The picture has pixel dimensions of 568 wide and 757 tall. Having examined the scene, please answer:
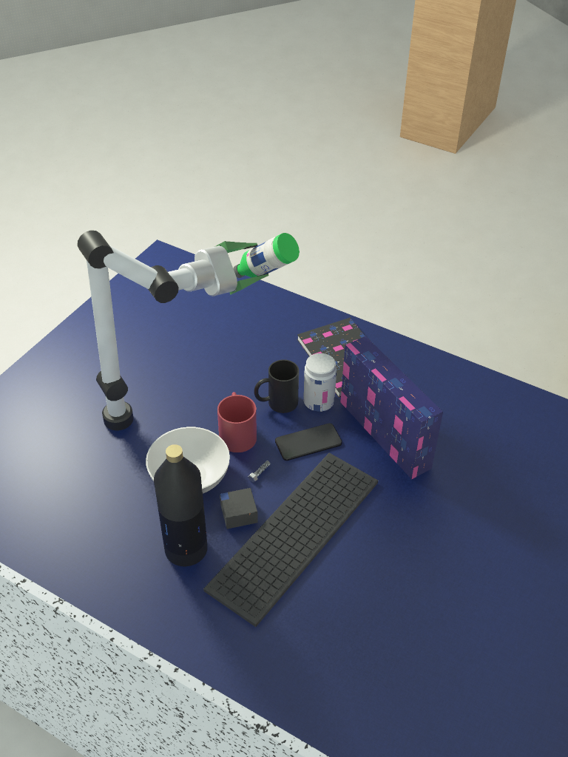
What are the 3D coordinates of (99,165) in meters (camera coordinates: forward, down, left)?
(3.958, -0.944, 0.820)

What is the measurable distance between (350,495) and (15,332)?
1745 mm

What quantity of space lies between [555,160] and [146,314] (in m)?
2.453

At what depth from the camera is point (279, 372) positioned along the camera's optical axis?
209.3cm

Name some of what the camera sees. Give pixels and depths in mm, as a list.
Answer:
- box (239, 508): 1852 mm
- bottle (180, 508): 1661 mm

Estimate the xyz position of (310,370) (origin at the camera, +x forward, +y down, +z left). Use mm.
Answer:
(2014, -18, -59)

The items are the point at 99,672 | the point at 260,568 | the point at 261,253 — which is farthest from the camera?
the point at 261,253

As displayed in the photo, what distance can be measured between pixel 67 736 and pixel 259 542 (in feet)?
2.449

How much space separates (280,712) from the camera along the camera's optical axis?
1.590 meters

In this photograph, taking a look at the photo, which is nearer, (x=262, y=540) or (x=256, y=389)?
(x=262, y=540)

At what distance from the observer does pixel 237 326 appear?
7.563 feet

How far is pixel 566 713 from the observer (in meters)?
1.592

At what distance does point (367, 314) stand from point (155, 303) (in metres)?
1.117

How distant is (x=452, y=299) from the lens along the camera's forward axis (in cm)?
334.0

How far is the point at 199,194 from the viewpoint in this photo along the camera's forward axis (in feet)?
12.489

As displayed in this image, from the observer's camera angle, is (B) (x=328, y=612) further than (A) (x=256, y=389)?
No

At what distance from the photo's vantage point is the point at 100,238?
67.65 inches

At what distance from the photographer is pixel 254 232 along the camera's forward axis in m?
3.621
